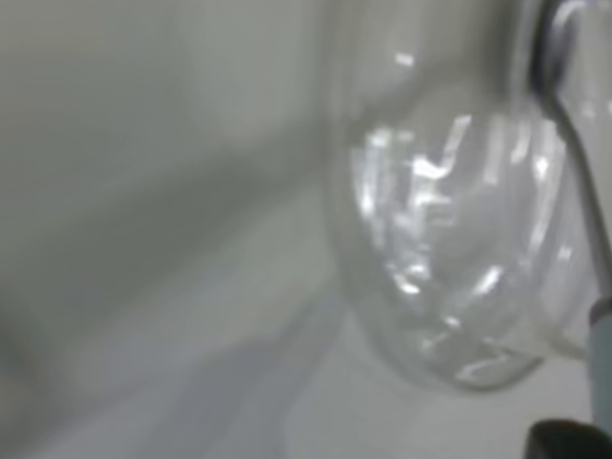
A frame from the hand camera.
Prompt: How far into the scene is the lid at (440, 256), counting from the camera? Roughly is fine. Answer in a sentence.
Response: In camera coordinates, the lid at (440, 256) has a depth of 21 centimeters.

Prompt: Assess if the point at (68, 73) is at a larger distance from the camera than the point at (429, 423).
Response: no

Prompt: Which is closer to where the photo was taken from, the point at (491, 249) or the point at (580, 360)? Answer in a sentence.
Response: Of the point at (491, 249) and the point at (580, 360), the shallower in depth is the point at (491, 249).

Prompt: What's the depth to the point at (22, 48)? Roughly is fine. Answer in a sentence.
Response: In camera coordinates, the point at (22, 48) has a depth of 13 centimeters.

